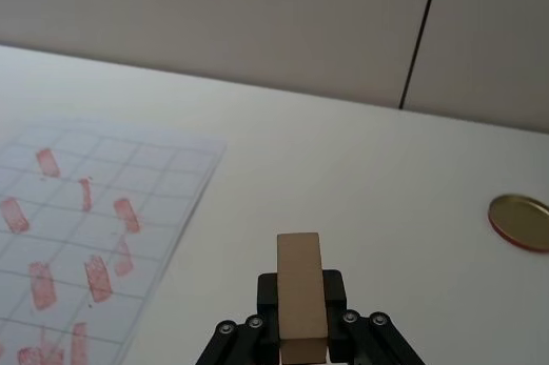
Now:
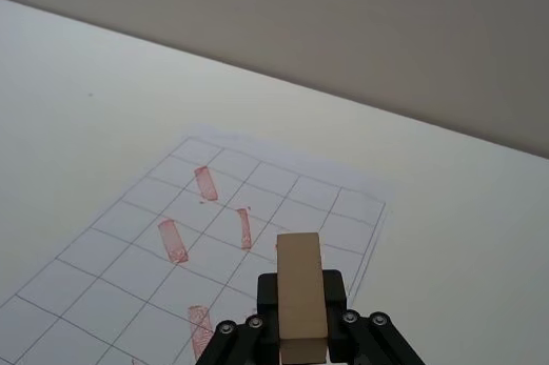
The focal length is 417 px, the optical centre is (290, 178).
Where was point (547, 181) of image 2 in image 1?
[352, 121]
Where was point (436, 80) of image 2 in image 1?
[257, 49]
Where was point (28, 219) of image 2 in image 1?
out of view
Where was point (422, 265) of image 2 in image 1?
[242, 199]
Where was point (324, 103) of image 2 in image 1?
[164, 82]
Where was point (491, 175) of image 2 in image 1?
[307, 122]
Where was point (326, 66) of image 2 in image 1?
[163, 49]
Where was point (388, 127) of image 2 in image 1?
[222, 95]
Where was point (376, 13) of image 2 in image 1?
out of view
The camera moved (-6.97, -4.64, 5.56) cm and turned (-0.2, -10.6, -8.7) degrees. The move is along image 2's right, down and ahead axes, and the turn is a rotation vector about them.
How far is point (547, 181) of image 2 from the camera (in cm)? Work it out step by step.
In image 1: (352, 121)
Lens distortion: small
Without the rotation = (352, 121) rotated by (0.2, 10.6, 8.7) degrees = (442, 133)
Disparity in x = 442 − 547 = -105 px
Pixels from centre = 442 − 290 = 152 px
Depth = (focal length × move right − pixels from centre × move ahead) / disparity = (417 × (-6.97) − 152 × 5.56) / (-105) = (-2906.49 − 845.12) / (-105) = -3751.61 / (-105) = 35.7 cm
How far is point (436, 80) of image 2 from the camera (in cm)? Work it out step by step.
In image 1: (257, 49)
Lens distortion: small
Without the rotation = (257, 49) rotated by (0.2, 10.6, 8.7) degrees = (354, 49)
Disparity in x = 354 − 436 = -82 px
Pixels from centre = 354 − 290 = 64 px
Depth = (focal length × move right − pixels from centre × move ahead) / disparity = (417 × (-6.97) − 64 × 5.56) / (-82) = (-2906.49 − 355.84) / (-82) = -3262.33 / (-82) = 39.8 cm
